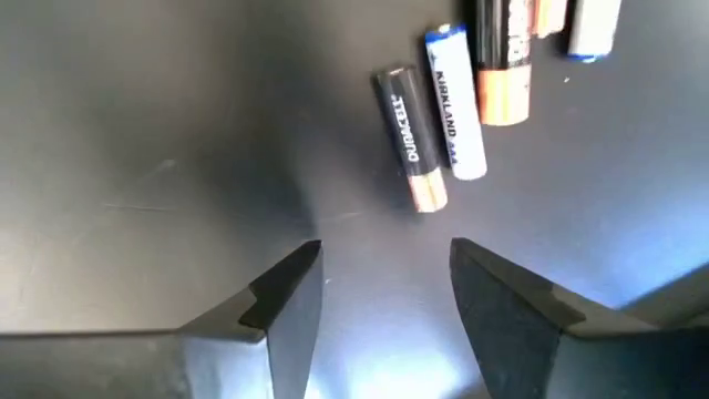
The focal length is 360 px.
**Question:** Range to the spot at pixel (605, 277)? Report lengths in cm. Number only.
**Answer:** 16.7

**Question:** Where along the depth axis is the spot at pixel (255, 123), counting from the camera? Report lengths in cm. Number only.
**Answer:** 10.3

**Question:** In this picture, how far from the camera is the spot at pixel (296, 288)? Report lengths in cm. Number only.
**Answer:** 7.6

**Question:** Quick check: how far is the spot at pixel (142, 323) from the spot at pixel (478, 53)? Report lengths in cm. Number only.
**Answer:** 13.7

